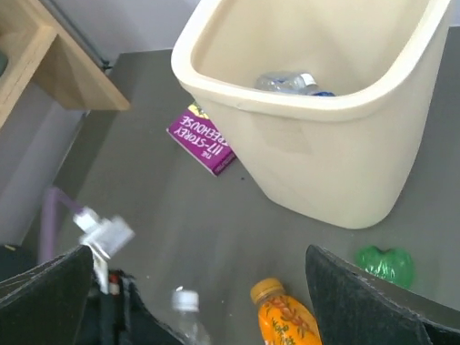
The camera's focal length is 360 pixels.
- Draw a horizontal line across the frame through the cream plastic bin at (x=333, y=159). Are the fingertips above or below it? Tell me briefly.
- In the frame, the fingertips are below the cream plastic bin at (x=333, y=159).
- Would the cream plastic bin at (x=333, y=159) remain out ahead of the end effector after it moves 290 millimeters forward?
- No
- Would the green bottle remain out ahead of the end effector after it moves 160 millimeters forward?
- No
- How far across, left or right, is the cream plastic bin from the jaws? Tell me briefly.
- Something like 109 millimeters right.
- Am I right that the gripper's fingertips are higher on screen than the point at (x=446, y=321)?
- Yes.
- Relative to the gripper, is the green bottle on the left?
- No
